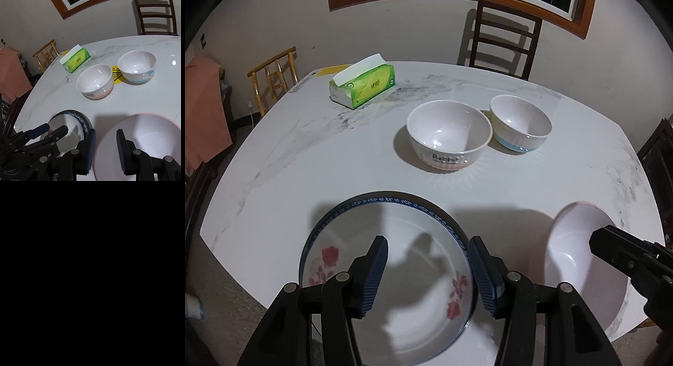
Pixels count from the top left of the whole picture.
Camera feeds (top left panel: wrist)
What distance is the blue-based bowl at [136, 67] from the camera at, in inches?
Looks like 12.7 in.
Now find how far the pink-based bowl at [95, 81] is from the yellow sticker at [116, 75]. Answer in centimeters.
Just about 7.7 cm.
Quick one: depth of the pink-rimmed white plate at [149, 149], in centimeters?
Estimated at 16.4 cm.
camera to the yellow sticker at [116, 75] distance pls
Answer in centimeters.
The yellow sticker at [116, 75] sits about 35.9 cm away.
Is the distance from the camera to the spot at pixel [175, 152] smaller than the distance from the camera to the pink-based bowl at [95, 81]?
yes
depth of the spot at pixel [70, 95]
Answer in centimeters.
Approximately 41.2 cm.
